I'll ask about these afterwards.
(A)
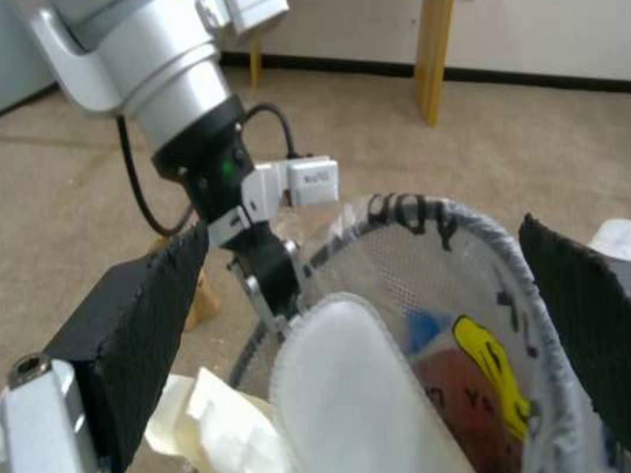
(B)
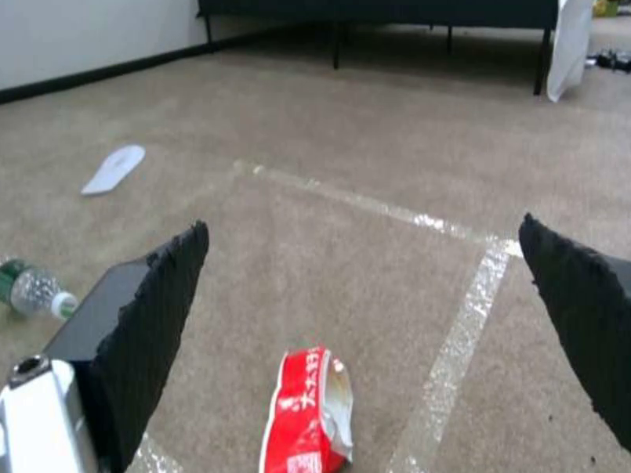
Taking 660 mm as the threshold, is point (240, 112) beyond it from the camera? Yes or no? yes
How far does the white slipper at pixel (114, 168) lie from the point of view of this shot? 1136 mm
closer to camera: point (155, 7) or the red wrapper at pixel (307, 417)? the red wrapper at pixel (307, 417)
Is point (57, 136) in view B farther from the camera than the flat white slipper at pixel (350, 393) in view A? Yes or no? yes
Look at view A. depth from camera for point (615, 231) 1023 mm
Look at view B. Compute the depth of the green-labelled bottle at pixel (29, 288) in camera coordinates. 649 mm
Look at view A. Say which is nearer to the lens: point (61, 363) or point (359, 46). point (61, 363)
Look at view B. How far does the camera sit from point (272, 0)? 2164 mm
